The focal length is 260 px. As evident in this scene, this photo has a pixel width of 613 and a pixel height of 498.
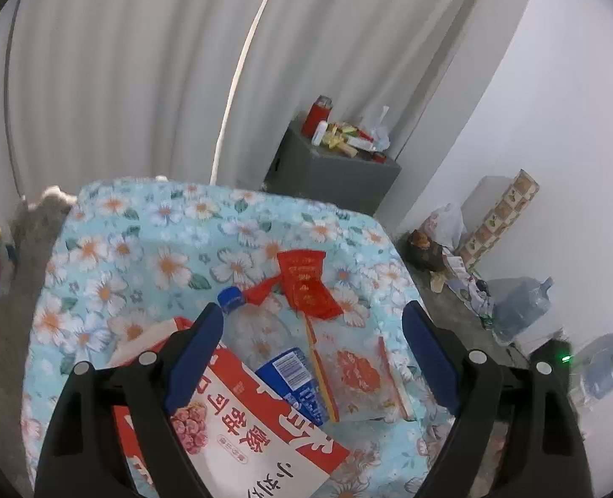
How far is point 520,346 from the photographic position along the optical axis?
46.18 inches

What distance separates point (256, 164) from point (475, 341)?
55.90 inches

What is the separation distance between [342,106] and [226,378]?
1294 mm

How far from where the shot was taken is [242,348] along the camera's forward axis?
0.871ft

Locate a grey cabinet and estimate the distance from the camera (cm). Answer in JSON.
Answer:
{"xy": [333, 172], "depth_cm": 102.8}

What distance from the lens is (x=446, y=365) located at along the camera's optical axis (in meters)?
0.071

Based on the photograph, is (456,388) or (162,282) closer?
(456,388)

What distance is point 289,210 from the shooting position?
0.474m

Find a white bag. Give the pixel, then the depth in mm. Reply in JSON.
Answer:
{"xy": [443, 223], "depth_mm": 1408}

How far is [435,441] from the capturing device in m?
0.247

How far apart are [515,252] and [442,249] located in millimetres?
531

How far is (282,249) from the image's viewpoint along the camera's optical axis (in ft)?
1.295

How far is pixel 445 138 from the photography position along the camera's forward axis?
1.085 meters

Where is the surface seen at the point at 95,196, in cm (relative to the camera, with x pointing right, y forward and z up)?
(-35.6, 32.2, 8.3)

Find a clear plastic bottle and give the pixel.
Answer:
(262, 333)

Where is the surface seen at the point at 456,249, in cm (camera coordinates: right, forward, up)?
(94.7, 145.6, -1.3)

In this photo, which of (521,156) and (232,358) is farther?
(521,156)

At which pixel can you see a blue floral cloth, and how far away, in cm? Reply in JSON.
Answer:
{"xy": [152, 240], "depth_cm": 31.6}

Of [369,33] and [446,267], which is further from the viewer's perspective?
[446,267]

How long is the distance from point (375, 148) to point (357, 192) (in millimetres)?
233

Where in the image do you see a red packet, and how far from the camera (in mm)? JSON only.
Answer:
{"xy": [308, 282], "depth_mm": 350}

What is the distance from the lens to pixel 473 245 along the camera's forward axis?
1339 mm
